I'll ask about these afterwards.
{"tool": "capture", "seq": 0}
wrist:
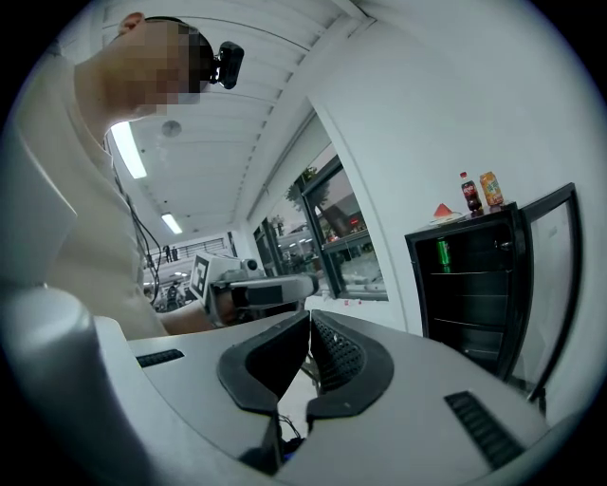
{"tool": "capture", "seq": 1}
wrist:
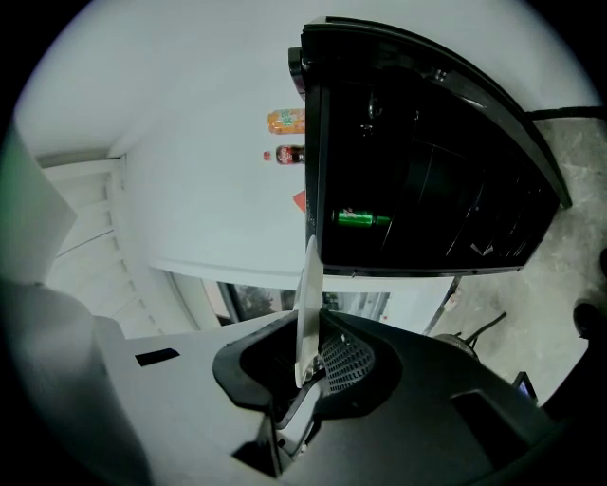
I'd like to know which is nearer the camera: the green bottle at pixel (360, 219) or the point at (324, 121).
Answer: the point at (324, 121)
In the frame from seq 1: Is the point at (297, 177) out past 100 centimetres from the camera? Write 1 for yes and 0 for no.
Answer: 0
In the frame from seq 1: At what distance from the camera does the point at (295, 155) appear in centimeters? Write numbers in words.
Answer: thirty-seven centimetres
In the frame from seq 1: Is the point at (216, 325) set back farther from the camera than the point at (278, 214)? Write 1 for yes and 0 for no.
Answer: 1
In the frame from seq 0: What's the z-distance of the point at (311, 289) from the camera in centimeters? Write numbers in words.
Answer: fourteen centimetres
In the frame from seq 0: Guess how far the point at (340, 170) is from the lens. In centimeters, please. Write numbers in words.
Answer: one hundred thirty-eight centimetres
